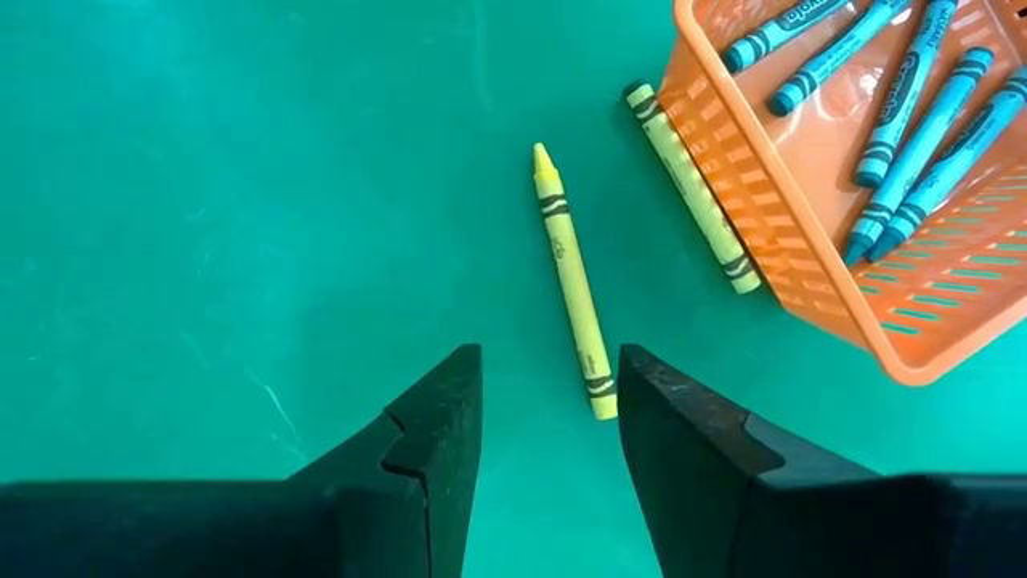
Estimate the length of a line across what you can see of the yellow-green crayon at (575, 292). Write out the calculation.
Actual size ≈ 9.3 cm
Endpoints: (537, 143), (609, 420)
Apparent size = √((609 − 537)² + (420 − 143)²) = 286 px
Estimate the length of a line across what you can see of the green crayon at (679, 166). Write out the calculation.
Actual size ≈ 7.7 cm
Endpoints: (635, 86), (750, 291)
Apparent size = √((750 − 635)² + (291 − 86)²) = 235 px
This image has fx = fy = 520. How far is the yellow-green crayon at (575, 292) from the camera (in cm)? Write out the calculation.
Distance = focal length × actual size / apparent size = 520 × 9.3 / 286 = 16.9 cm
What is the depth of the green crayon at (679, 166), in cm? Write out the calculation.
Distance = focal length × actual size / apparent size = 520 × 7.7 / 235 = 17.0 cm
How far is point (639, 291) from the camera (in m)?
0.177
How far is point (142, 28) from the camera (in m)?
0.165
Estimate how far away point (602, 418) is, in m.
0.169
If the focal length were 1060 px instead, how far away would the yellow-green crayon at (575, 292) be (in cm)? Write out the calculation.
Distance = focal length × actual size / apparent size = 1060 × 9.3 / 286 = 34.5 cm
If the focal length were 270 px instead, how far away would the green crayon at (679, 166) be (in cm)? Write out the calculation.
Distance = focal length × actual size / apparent size = 270 × 7.7 / 235 = 8.8 cm
